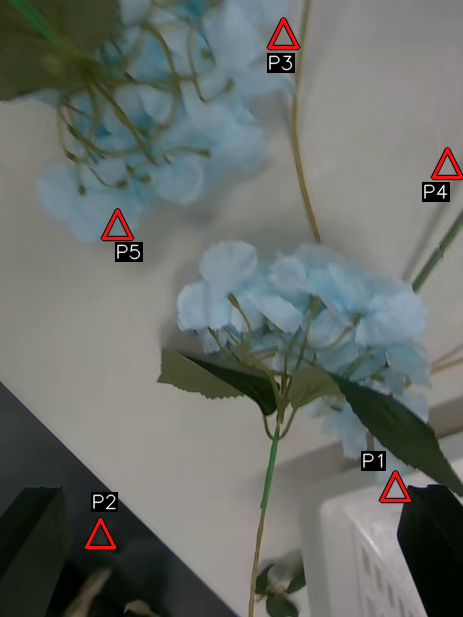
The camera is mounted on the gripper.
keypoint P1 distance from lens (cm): 28.3
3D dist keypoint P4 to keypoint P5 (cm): 19.9
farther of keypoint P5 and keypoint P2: keypoint P2
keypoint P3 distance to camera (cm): 20.2
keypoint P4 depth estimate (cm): 21.8
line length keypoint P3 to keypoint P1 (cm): 31.0
